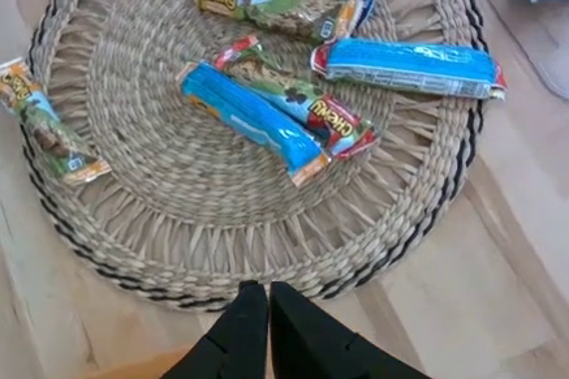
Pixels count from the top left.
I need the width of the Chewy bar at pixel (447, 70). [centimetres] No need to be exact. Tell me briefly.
3 cm wide.

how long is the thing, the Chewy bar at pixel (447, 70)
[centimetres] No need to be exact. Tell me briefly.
13 cm, roughly.

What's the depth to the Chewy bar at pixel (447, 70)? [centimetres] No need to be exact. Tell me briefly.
Maybe 28 cm.

